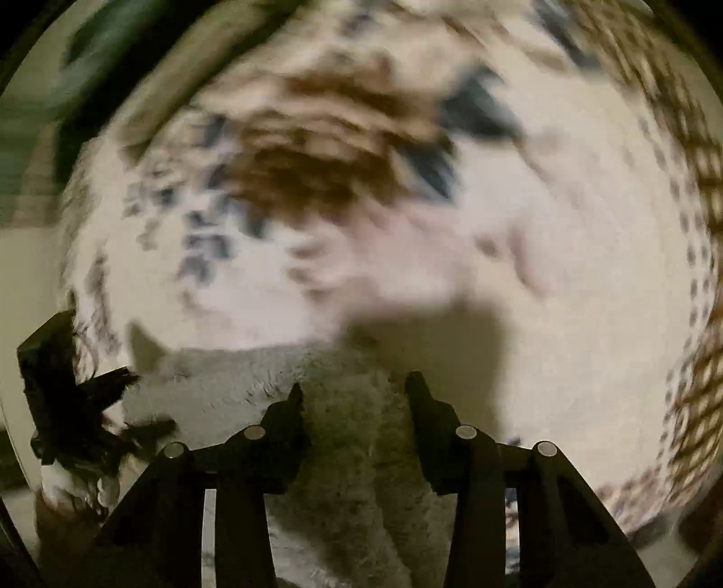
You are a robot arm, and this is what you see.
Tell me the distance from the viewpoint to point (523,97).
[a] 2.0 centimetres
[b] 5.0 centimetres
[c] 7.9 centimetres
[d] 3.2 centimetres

[c]

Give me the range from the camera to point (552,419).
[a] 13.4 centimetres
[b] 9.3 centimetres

[b]

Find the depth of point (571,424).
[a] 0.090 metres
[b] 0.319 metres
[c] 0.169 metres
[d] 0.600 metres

[a]

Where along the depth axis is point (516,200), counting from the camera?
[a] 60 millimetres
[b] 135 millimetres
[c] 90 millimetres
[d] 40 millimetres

[c]

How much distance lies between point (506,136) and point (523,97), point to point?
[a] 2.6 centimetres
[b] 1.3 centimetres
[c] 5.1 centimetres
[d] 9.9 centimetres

[a]

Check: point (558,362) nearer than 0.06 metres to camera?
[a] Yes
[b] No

[b]

